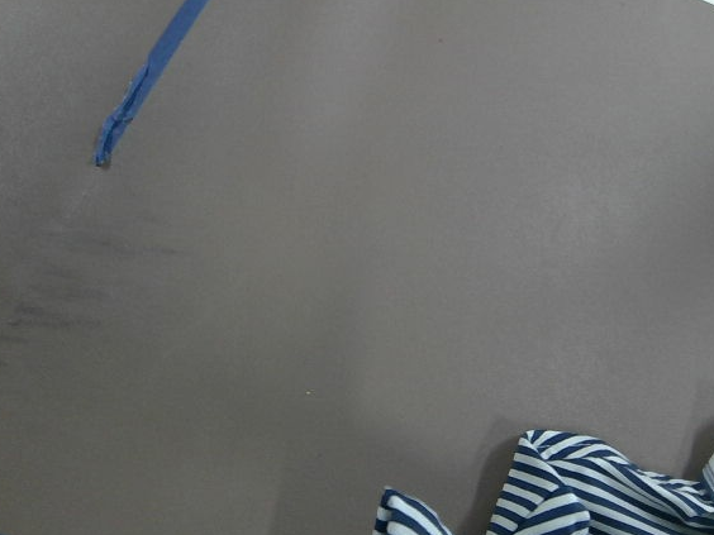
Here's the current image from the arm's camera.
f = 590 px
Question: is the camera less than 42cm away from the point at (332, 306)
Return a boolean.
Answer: true

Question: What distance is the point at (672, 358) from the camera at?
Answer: 26.4cm

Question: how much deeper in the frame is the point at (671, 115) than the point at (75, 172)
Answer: 7.1cm

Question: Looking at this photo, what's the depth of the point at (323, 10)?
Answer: 30.8cm

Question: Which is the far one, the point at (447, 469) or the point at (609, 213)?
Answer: the point at (609, 213)

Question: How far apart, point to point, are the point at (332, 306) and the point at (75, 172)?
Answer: 12.2cm

